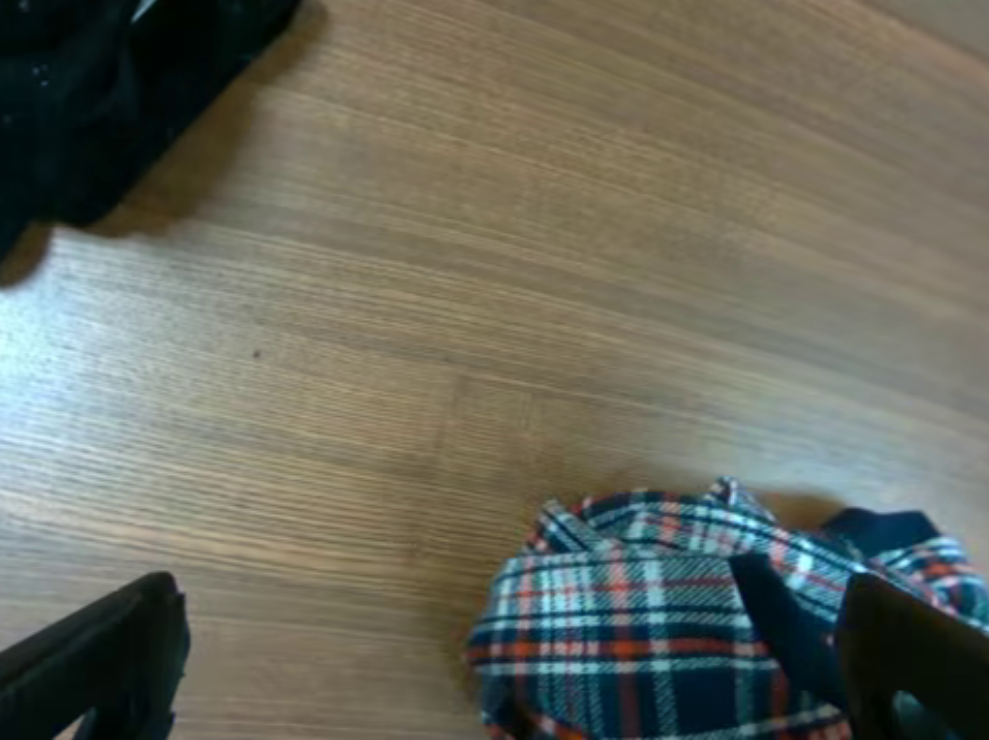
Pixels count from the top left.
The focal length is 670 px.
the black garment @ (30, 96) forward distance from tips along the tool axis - 14.9 centimetres
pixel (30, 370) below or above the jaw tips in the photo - above
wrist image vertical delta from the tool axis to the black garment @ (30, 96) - up by 5.8 centimetres
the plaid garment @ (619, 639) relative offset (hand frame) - right by 3.6 centimetres; down by 11.0 centimetres; forward by 9.3 centimetres
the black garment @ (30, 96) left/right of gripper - left
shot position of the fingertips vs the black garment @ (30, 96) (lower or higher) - lower
